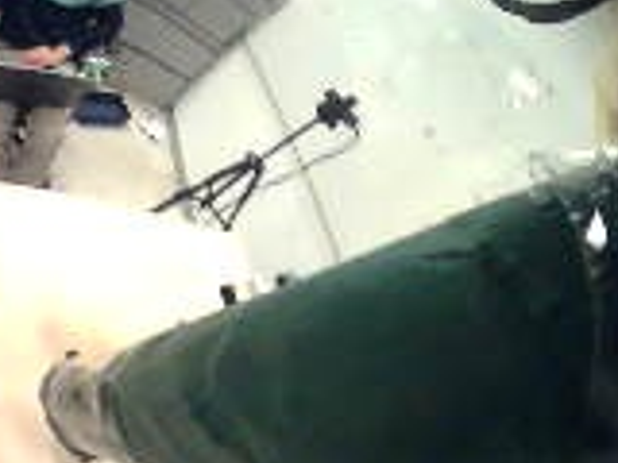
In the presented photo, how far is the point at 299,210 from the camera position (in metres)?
1.444

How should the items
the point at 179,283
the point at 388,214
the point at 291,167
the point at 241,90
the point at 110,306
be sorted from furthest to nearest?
the point at 241,90 > the point at 291,167 > the point at 388,214 > the point at 179,283 > the point at 110,306

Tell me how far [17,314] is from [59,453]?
0.755 feet

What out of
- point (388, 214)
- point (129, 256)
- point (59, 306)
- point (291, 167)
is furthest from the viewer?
point (291, 167)

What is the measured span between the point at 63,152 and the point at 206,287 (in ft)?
4.294

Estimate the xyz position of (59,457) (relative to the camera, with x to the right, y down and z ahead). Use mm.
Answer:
(-362, 306, 232)

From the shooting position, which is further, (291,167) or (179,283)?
(291,167)

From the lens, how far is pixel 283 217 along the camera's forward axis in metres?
1.475

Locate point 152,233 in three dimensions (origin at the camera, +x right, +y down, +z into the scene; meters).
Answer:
(-0.373, -0.010, 0.643)

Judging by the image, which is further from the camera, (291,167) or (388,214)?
(291,167)

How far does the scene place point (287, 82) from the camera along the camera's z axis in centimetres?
166.5

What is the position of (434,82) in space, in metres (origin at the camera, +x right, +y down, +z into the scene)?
(0.573, -0.700, 1.263)

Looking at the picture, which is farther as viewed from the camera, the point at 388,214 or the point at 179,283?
the point at 388,214

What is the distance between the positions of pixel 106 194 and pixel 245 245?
0.825 metres

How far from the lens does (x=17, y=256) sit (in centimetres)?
34.0

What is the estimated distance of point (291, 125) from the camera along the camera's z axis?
5.180ft

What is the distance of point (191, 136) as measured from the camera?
1.992 m

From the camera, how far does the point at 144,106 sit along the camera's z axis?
2.047 meters

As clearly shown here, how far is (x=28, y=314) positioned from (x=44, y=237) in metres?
0.153

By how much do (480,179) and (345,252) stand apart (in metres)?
0.635

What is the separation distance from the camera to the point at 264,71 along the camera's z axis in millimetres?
1775

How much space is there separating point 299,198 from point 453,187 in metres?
0.698

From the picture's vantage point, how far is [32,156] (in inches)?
27.26
